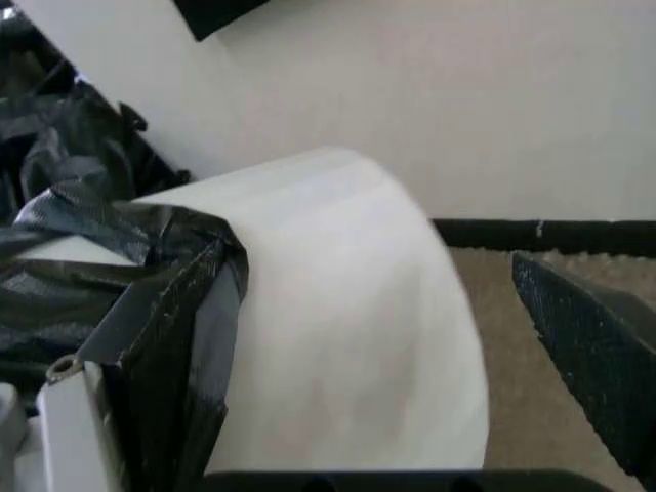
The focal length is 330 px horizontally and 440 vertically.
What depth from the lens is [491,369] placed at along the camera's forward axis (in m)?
0.468

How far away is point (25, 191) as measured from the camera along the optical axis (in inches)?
25.12

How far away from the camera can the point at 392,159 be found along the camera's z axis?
0.491 m

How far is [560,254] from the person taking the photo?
0.476 metres

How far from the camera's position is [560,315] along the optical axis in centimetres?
9.7

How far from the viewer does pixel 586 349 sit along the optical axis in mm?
87

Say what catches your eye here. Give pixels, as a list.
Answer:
- white trash bin [349, 349]

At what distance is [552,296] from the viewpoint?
0.327 ft
